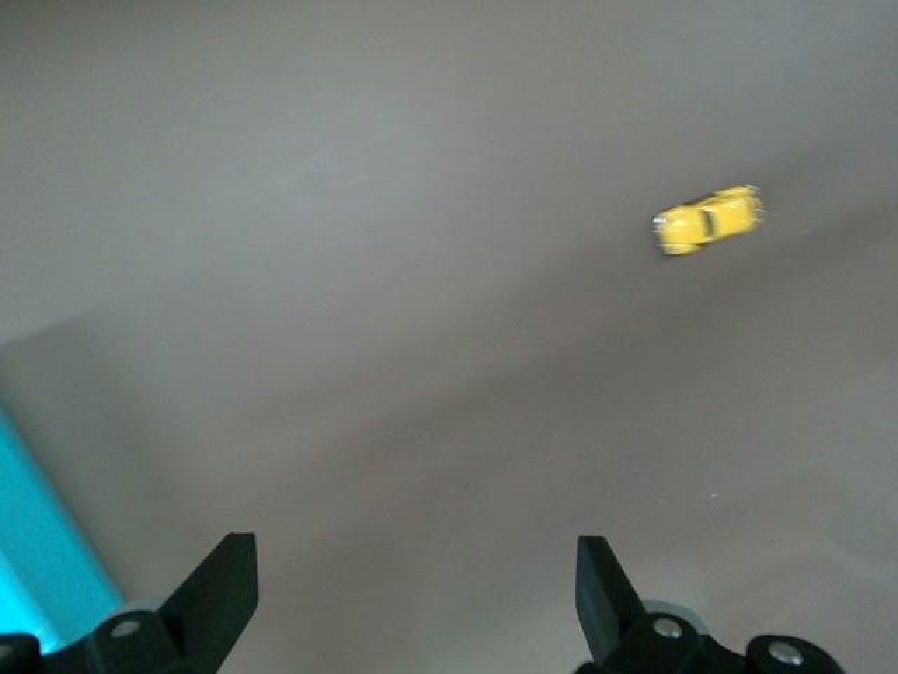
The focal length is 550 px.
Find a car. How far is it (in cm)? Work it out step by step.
Position in the image: (731, 211)
Endpoints: (701, 198), (717, 240)
Size in pixels = √((717 - 701)² + (240 - 198)²) = 45 px
Physical size ≈ 4.5 cm
Depth = focal length × physical size / size in pixels = 550 × 4.5 / 45 = 55.0 cm
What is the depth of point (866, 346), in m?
0.622
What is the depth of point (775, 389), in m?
0.615
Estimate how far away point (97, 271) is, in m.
0.495
